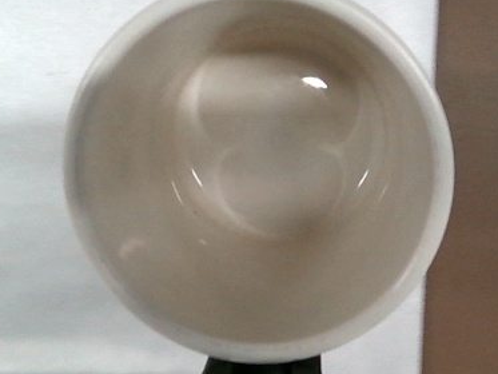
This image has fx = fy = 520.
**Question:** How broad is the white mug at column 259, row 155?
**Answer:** ~0.12 meters

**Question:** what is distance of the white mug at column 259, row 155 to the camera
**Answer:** ~0.20 meters

